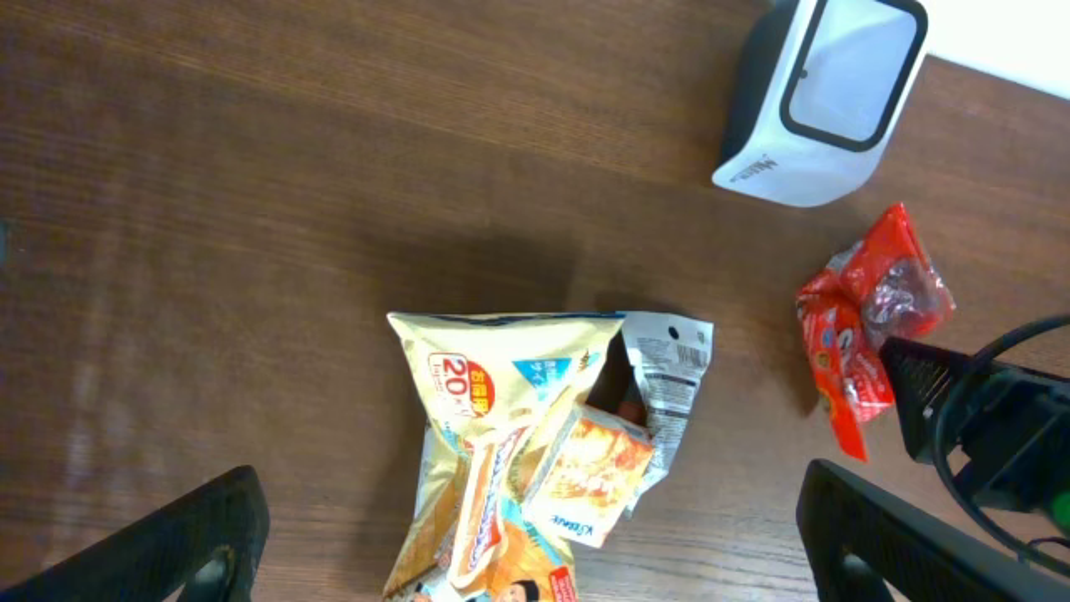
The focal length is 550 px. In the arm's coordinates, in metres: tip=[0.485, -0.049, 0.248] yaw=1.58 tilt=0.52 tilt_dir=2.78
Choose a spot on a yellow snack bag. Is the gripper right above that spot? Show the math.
Yellow snack bag: at (504, 368)
Where the gripper would land: (459, 377)
Error right in the image ≈ 0.024 m
Error up in the image ≈ 0.004 m
Image right, in the arm's axes = (cos(yaw), sin(yaw)) = (cos(1.58), sin(1.58)) = (-0.009, 1.000)
Image up, in the arm's axes = (-sin(yaw), cos(yaw)) = (-1.000, -0.009)
Move = error right × image right + error up × image up = 0.024 × (-0.009, 1.000) + 0.004 × (-1.000, -0.009) = (-0.004, 0.024) m
New position = tip + move = (0.485, -0.049) + (-0.004, 0.024) = (0.481, -0.025) m
Distance to move = √((-0.004)² + 0.024²) = 0.024 m
Lined up (within 0.02 m)? 0.024 ≥ 0.02, so no
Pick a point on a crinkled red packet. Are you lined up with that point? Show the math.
Crinkled red packet: at (875, 298)
Where the gripper would land: (459, 377)
Error right in the image ≈ 0.273 m
Error up in the image ≈ 0.046 m
Image right, in the arm's axes = (cos(yaw), sin(yaw)) = (cos(1.58), sin(1.58)) = (-0.009, 1.000)
Image up, in the arm's axes = (-sin(yaw), cos(yaw)) = (-1.000, -0.009)
Move = error right × image right + error up × image up = 0.273 × (-0.009, 1.000) + 0.046 × (-1.000, -0.009) = (-0.048, 0.273) m
New position = tip + move = (0.485, -0.049) + (-0.048, 0.273) = (0.437, 0.224) m
Distance to move = √((-0.048)² + 0.273²) = 0.277 m
Lined up (within 0.02 m)? 0.277 ≥ 0.02, so no
